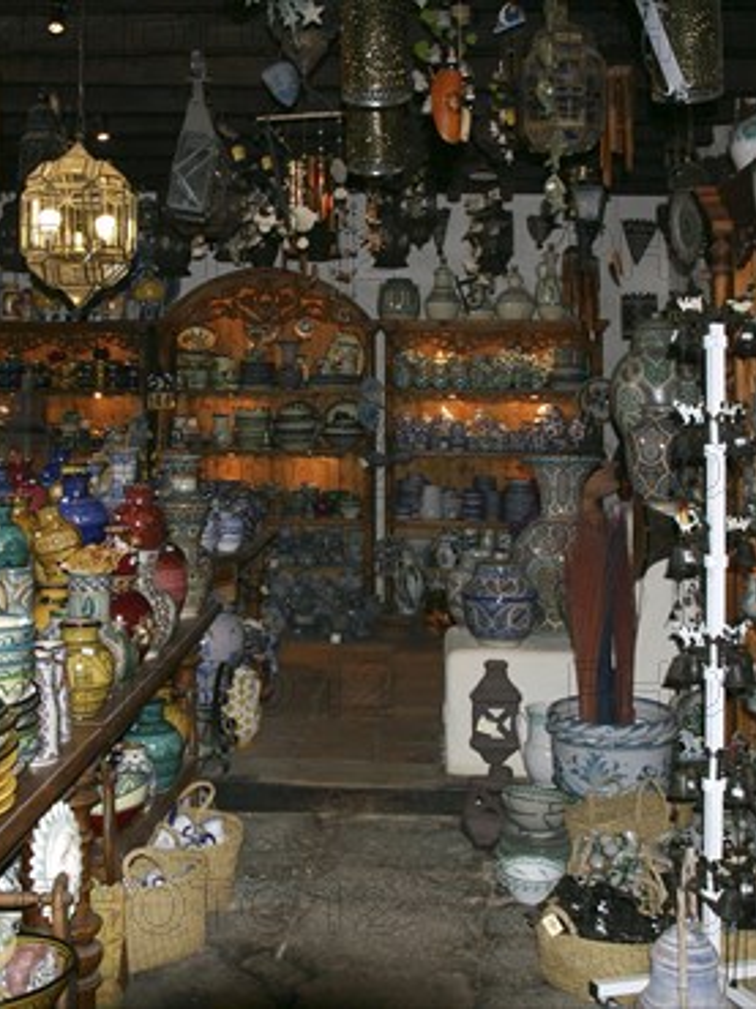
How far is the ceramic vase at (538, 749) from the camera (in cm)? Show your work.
Endpoints: (535, 702), (540, 785)
Real size ≈ 29.0 cm
Size in pixels = √((540 − 535)² + (785 − 702)²) = 83 px
Focal length ≈ 1360 px
Depth = focal length × real size / size in pixels = 1360 × 29.0 / 83 = 475.2 cm
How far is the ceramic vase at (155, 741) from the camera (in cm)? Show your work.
Endpoints: (140, 712), (179, 779)
Real size ≈ 23.3 cm
Size in pixels = √((179 − 140)² + (779 − 712)²) = 78 px
Depth = focal length × real size / size in pixels = 1360 × 23.3 / 78 = 406.3 cm
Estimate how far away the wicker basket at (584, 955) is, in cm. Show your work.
Endpoints: (534, 929), (646, 973)
Real size ≈ 31.6 cm
Size in pixels = √((646 − 534)² + (973 − 929)²) = 120 px
Depth = focal length × real size / size in pixels = 1360 × 31.6 / 120 = 358.1 cm
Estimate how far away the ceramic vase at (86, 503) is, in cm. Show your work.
Endpoints: (63, 473), (101, 542)
Real size ≈ 21.2 cm
Size in pixels = √((101 − 63)² + (542 − 473)²) = 79 px
Depth = focal length × real size / size in pixels = 1360 × 21.2 / 79 = 365.0 cm
